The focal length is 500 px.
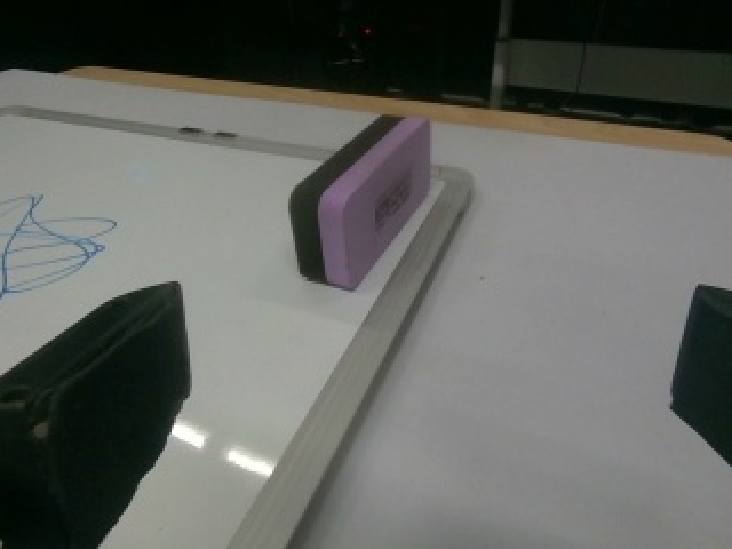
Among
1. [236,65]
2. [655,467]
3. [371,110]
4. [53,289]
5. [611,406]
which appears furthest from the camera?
[236,65]

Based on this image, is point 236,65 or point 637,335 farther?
point 236,65

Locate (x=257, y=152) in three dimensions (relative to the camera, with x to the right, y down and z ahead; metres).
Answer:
(-0.080, -0.091, 0.371)

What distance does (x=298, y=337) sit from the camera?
22.2 cm

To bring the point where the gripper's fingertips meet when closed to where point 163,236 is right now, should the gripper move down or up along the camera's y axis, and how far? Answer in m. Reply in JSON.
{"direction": "up", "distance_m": 0.028}

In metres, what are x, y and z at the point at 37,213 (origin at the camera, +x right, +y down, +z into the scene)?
(-0.206, -0.038, 0.316)

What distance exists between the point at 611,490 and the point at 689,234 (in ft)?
0.602

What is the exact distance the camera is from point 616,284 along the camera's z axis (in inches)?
9.90

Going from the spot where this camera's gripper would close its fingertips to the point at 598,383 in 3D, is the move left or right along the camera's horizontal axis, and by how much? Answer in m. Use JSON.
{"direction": "right", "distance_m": 0.085}

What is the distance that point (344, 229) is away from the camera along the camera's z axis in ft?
0.719

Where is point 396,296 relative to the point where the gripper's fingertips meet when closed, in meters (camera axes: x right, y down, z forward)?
(0.003, 0.004, 0.126)

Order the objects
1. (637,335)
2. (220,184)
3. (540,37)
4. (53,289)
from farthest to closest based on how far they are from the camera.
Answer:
1. (540,37)
2. (220,184)
3. (53,289)
4. (637,335)

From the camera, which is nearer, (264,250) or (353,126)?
(264,250)

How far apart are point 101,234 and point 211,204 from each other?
0.212ft

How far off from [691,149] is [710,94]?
133.0 cm

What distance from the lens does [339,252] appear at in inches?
8.90

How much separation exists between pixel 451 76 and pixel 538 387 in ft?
6.040

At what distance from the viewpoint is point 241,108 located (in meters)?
0.479

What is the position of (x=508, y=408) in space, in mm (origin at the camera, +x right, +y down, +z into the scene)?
(57, 53, 197)

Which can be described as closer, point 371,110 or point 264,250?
point 264,250

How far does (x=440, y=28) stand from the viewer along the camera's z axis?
176.6 cm

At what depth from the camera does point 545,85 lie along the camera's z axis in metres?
1.600

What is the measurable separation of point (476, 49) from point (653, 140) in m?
1.486

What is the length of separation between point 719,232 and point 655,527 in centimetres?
20.1

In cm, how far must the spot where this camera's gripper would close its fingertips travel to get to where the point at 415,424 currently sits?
9.7

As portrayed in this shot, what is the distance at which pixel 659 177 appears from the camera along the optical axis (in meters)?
0.340

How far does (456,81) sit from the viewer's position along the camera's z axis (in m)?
1.847
